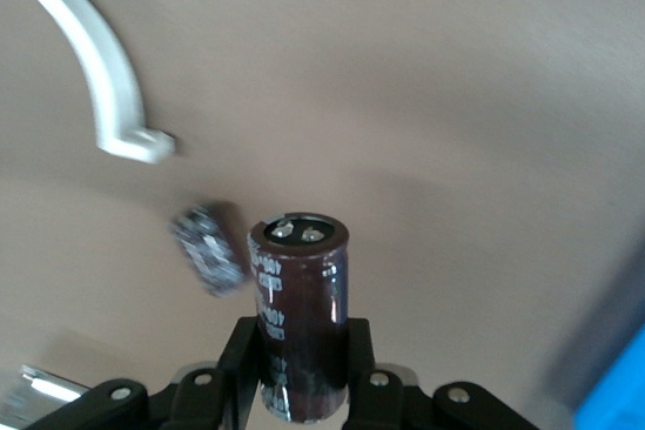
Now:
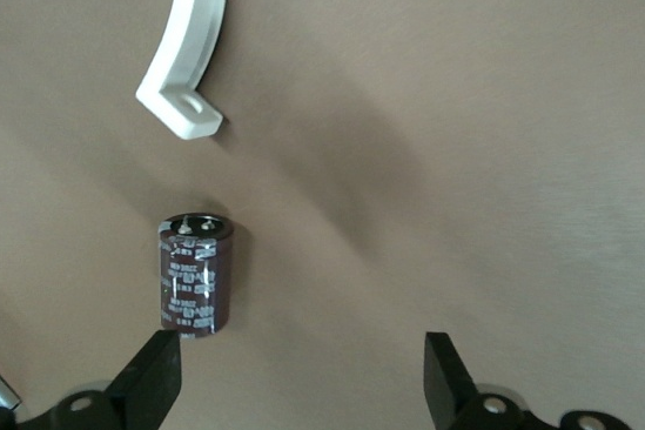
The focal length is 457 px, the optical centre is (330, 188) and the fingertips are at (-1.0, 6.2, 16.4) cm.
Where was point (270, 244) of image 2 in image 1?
[255, 205]
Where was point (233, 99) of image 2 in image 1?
[171, 119]
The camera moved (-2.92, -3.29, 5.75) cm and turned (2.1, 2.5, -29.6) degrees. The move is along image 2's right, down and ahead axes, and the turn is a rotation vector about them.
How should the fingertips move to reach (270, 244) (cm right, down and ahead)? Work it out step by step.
In image 1: (255, 205)
Lens distortion: small
Corrected for the turn = (255, 205) rotated by (-2.1, -2.5, 29.6) degrees = (232, 177)
Parallax in y = 177 - 244 = -67 px
Pixels from centre = 177 - 188 = -11 px
Depth = (focal length * move down - pixels from centre * move ahead) / parallax = (457 * (-3.29) - (-11) * 5.75) / (-67) = (-1503.53 - (-63.25)) / (-67) = -1440.28 / (-67) = 21.5 cm
Right of the camera = (x - centre x) * depth / focal length = (270 - 330) * 21.5 / 457 = -2.8 cm
Down from the camera = (y - centre y) * depth / focal length = (244 - 188) * 21.5 / 457 = 2.6 cm
Offset = (right, down, depth) - fingertips = (-2.8, 2.6, 21.5) - (-1.0, 6.2, 16.4) = (-1.8, -3.6, 5.1) cm
Between the fingers? no
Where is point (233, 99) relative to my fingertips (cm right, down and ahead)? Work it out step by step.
In image 1: (171, 119)
Lens distortion: small
Corrected for the turn = (171, 119) rotated by (-2.1, -2.5, 29.6) degrees = (202, 60)
Parallax in y = 60 - 99 = -39 px
Pixels from centre = 60 - 188 = -128 px
Depth = (focal length * move down - pixels from centre * move ahead) / parallax = (457 * (-3.29) - (-128) * 5.75) / (-39) = (-1503.53 - (-736)) / (-39) = -767.53 / (-39) = 19.7 cm
Right of the camera = (x - centre x) * depth / focal length = (233 - 330) * 19.7 / 457 = -4.2 cm
Down from the camera = (y - centre y) * depth / focal length = (99 - 188) * 19.7 / 457 = -3.8 cm
Offset = (right, down, depth) - fingertips = (-4.2, -3.8, 19.7) - (-1.0, 6.2, 16.4) = (-3.2, -10.0, 3.3) cm
Between the fingers? no
